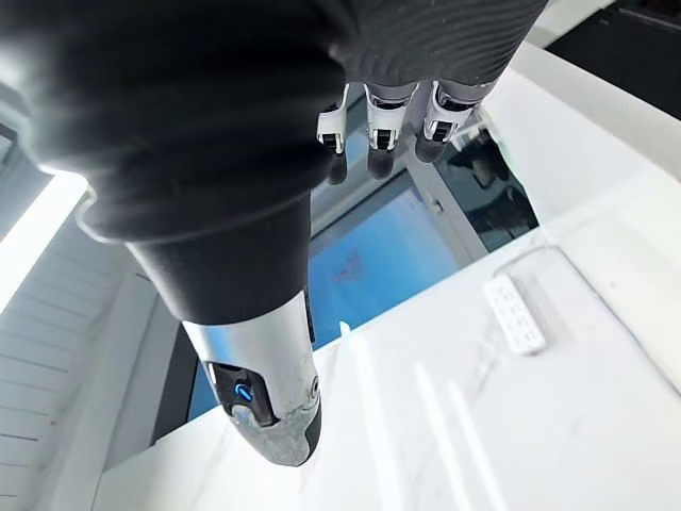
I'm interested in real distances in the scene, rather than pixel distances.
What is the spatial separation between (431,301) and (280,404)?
956mm

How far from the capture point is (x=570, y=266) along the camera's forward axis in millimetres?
760

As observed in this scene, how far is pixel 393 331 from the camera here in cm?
101.2

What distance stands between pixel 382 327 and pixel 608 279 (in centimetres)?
63.0

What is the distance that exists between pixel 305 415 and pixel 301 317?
0.98 inches

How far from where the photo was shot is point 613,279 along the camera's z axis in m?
0.481

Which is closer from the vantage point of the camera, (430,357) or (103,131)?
(103,131)

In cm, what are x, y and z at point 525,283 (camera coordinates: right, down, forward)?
(49.1, 4.1, 81.6)

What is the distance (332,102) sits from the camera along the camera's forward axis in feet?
0.210

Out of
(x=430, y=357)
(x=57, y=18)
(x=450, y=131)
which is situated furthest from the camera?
(x=430, y=357)

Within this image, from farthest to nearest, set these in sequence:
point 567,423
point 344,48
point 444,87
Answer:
point 567,423
point 444,87
point 344,48

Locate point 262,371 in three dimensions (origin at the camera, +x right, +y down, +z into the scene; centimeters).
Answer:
(-1.5, 2.2, 6.8)

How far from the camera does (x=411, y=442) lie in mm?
818

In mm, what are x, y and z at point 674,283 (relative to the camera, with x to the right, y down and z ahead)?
(333, 16, 305)

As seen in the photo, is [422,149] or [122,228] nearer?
[122,228]

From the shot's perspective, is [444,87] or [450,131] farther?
[450,131]

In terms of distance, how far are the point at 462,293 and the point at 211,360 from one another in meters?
0.937

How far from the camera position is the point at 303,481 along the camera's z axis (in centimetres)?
96.3

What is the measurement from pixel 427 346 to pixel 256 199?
3.064ft

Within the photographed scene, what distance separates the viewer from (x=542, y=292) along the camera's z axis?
2.560 ft

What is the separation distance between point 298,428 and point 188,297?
0.132ft

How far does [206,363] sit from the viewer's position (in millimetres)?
71

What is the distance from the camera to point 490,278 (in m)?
0.880
